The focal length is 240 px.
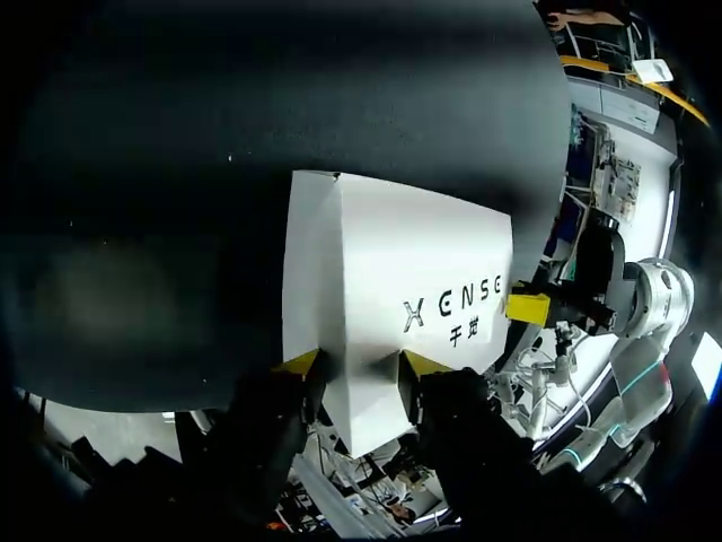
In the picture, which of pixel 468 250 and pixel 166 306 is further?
pixel 468 250

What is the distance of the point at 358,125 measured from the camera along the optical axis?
0.122 metres

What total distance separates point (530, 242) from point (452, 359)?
0.414m

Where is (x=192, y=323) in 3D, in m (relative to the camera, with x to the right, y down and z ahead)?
(-0.101, 0.034, 0.112)

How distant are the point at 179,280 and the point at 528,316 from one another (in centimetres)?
24.8

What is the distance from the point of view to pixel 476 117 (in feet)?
0.567

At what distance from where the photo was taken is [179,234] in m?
0.092

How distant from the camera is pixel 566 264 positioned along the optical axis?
47.13 inches

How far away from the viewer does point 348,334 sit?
0.301 feet

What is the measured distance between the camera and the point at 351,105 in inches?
4.47

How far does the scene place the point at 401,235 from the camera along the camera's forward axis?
10.5cm

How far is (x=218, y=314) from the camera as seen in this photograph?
121 mm

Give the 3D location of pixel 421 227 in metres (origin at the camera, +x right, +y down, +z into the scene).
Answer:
(0.029, -0.018, 0.113)

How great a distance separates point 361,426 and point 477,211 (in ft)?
0.488

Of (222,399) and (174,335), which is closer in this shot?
(174,335)

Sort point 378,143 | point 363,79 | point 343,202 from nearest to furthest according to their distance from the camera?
point 343,202 < point 363,79 < point 378,143

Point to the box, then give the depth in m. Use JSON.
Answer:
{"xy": [385, 283], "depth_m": 0.101}

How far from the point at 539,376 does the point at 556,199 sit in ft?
3.592
